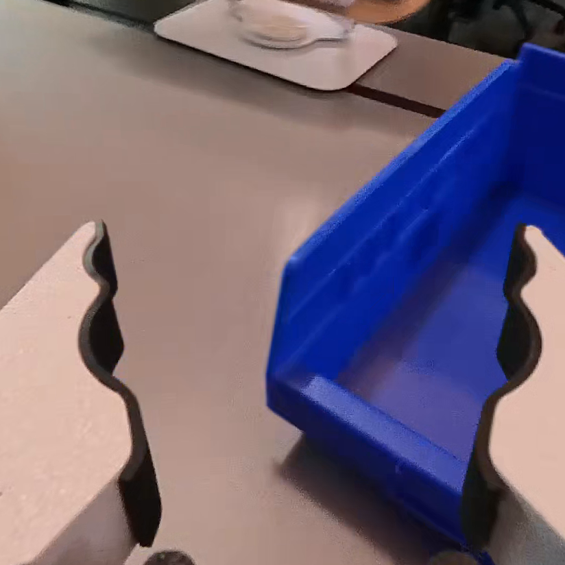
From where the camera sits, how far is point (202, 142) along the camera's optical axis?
44.1 centimetres

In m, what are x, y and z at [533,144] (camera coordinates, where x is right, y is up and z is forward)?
(0.184, 0.102, 0.389)

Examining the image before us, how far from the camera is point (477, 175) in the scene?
0.37m

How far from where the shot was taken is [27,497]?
0.227 feet

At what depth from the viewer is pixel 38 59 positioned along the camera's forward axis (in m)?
0.52

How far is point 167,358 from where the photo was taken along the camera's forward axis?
0.972ft

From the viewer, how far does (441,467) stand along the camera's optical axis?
0.20 meters

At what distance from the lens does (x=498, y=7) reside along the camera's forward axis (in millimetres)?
2444

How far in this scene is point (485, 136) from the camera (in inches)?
13.82

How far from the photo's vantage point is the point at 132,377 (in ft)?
0.94
